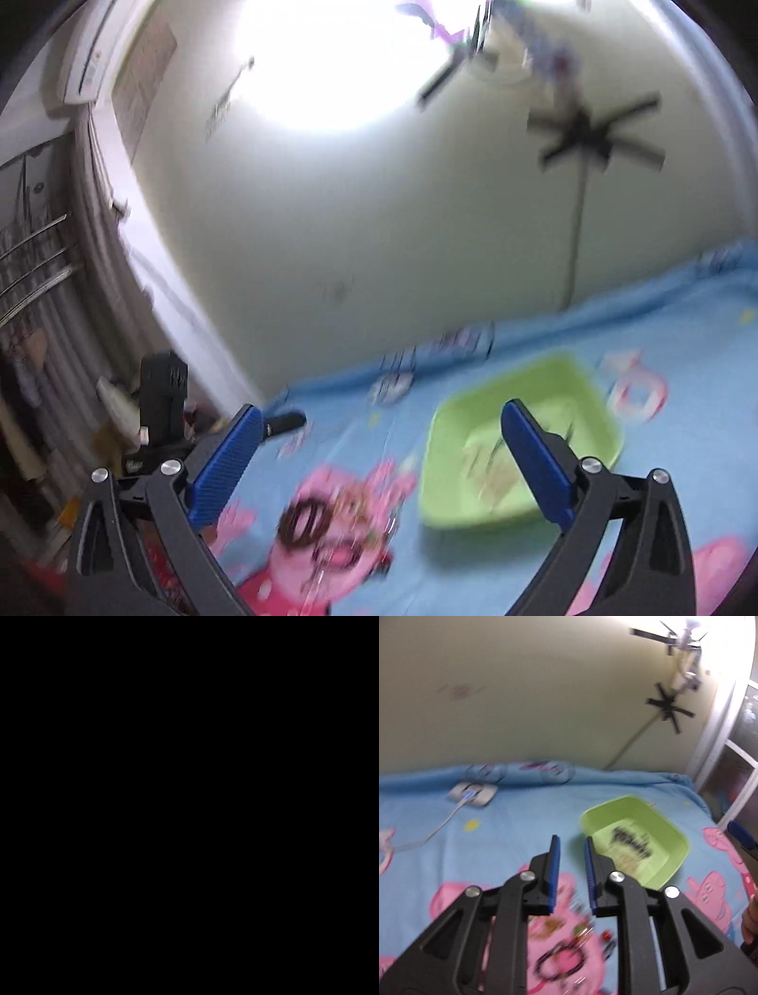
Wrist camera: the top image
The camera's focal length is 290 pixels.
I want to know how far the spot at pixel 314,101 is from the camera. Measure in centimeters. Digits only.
37.2
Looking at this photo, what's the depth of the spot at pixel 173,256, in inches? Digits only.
30.7
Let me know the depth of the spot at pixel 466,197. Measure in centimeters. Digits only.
37.0
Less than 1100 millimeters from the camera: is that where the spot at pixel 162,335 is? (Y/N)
Y
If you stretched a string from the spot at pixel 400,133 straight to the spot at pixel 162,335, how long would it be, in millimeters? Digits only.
924
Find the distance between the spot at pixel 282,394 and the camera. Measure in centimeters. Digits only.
79.6
